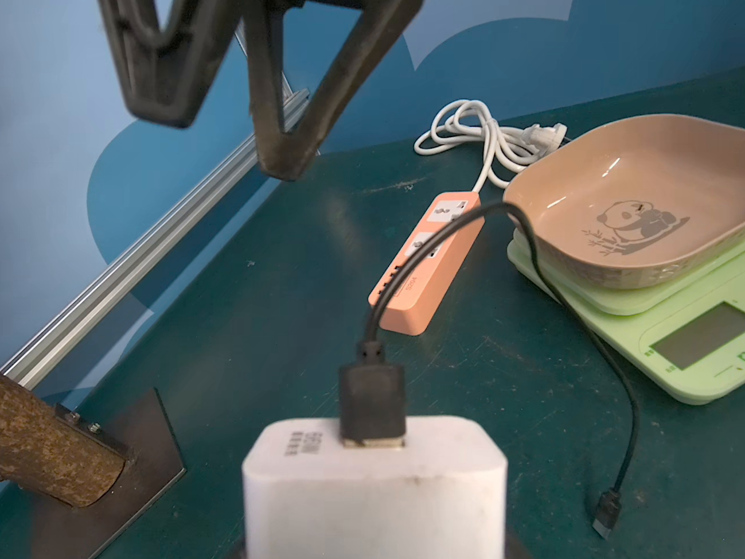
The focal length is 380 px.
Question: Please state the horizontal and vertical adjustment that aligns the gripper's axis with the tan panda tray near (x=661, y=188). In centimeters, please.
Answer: Right: 20.8 centimeters, then up: 3.3 centimeters.

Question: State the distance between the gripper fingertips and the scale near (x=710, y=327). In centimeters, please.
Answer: 23.5 centimeters.

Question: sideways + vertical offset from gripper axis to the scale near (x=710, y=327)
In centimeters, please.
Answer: Right: 19.5 centimeters, then down: 2.2 centimeters.

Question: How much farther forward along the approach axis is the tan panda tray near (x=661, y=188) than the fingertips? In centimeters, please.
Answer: 22.1 centimeters.

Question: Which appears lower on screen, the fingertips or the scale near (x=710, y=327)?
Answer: The fingertips.

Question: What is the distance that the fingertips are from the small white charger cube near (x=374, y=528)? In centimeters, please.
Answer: 3.6 centimeters.

